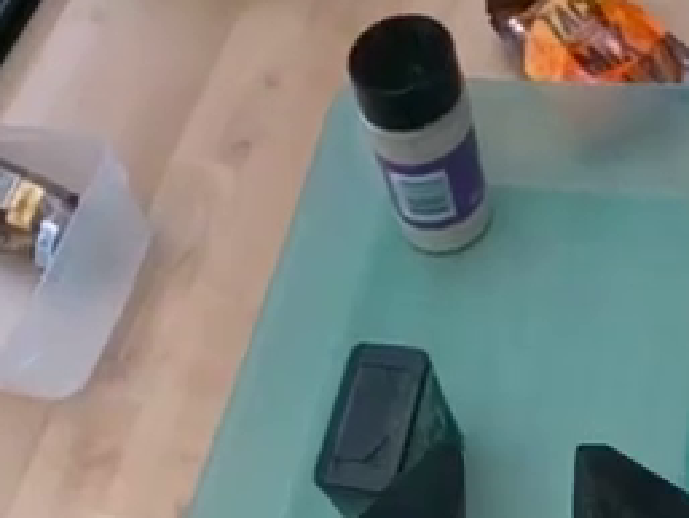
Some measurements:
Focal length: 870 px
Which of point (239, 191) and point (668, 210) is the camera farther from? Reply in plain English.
Of point (239, 191) and point (668, 210), the more distant from the viewpoint is point (239, 191).
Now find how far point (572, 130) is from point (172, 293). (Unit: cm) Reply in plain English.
A straight line from point (172, 293) to point (572, 130) would be 22.0 cm long.
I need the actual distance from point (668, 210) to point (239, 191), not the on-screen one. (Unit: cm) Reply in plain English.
The real-world distance between point (668, 210) and point (239, 191) is approximately 22.9 cm.
